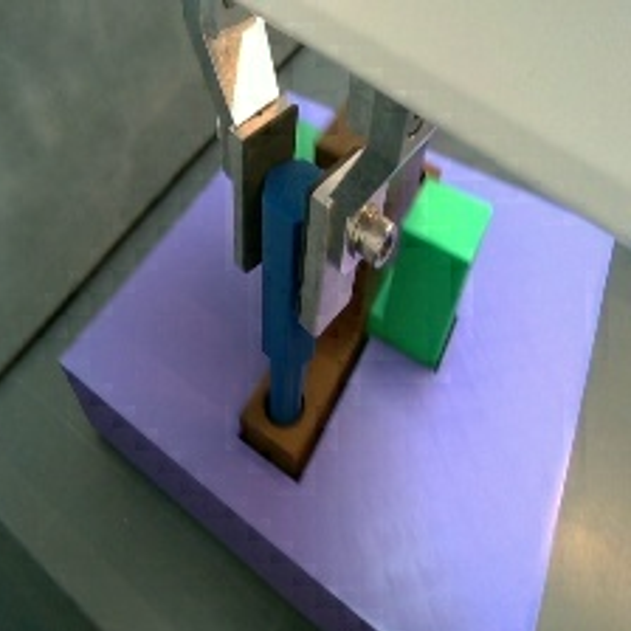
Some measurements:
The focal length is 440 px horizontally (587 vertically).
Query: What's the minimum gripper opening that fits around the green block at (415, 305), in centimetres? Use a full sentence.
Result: The true width of the green block at (415, 305) is 2.8 cm.
